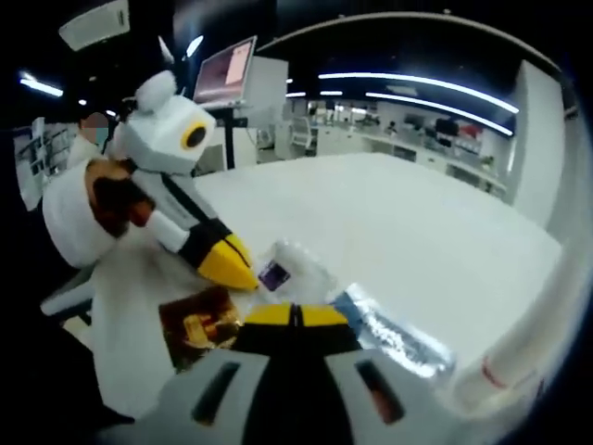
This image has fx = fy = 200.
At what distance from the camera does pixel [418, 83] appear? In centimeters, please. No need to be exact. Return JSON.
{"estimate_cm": 316}

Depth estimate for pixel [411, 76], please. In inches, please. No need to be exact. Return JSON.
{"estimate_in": 116}

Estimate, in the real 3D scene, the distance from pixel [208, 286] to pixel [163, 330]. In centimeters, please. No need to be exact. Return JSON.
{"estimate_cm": 6}

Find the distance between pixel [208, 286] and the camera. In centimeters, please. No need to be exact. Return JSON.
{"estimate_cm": 16}

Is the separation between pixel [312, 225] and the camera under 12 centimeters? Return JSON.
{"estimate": false}

